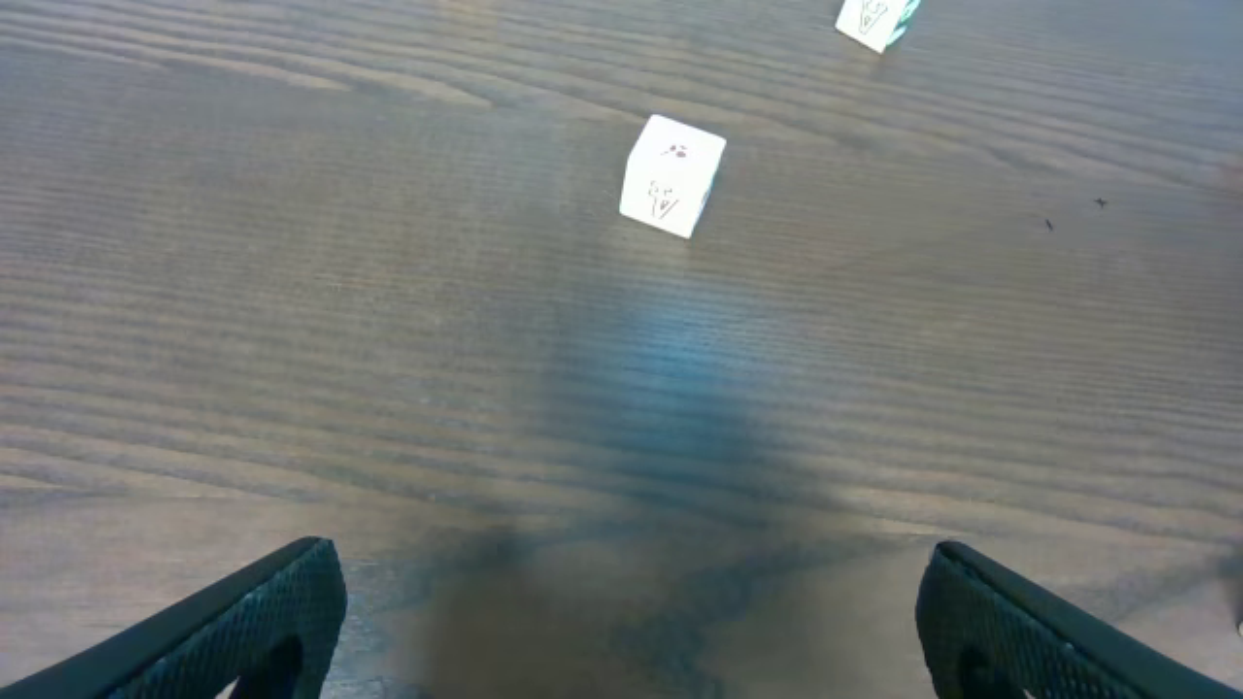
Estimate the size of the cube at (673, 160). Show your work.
True size ≈ 3.8 cm
Edges: (651, 223), (686, 127)
Size in the image = √((686 − 651)² + (223 − 127)²) = 102 px
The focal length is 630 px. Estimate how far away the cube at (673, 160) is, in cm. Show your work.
Depth = focal length × true size / size in the image = 630 × 3.8 / 102 = 23.5 cm
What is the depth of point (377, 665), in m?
0.164
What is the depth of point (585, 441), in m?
0.202
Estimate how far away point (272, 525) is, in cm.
17.7
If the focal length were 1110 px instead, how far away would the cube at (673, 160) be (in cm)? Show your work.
Depth = focal length × true size / size in the image = 1110 × 3.8 / 102 = 41.4 cm
